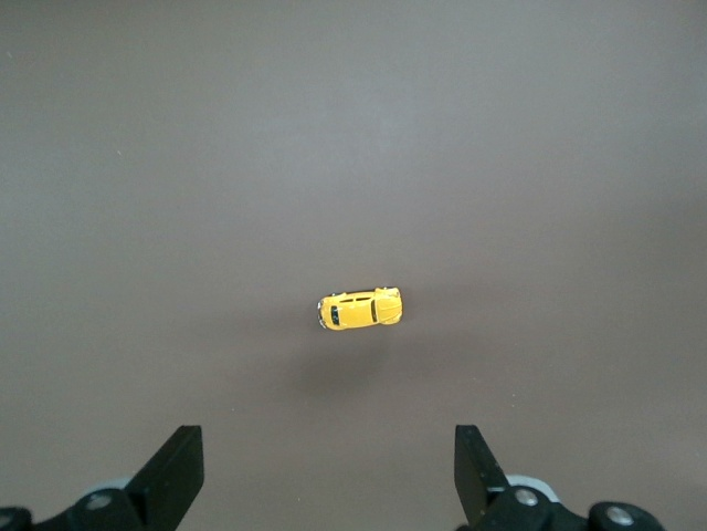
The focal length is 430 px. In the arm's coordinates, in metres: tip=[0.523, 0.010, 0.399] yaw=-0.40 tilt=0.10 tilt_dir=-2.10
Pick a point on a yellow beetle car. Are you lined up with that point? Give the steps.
Yellow beetle car: at (379, 304)
Going straight down, the gripper lands at: (352, 259)
Gap right in the image ≈ 0.033 m
Gap up in the image ≈ -0.053 m
Image right, in the arm's axes = (cos(yaw), sin(yaw)) = (cos(-0.40), sin(-0.40)) = (0.921, -0.389)
Image up, in the arm's axes = (-sin(yaw), cos(yaw)) = (0.389, 0.921)
Move = gap right × image right + gap up × image up = 0.033 × (0.921, -0.389) + (-0.053) × (0.389, 0.921) = (0.010, -0.062) m
Target = tip + move = (0.523, 0.010) + (0.010, -0.062) = (0.533, -0.052) m
Length of the move = √(0.010² + (-0.062)²) = 0.063 m
Lined up (within 0.02 m)? 0.063 ≥ 0.02, so no
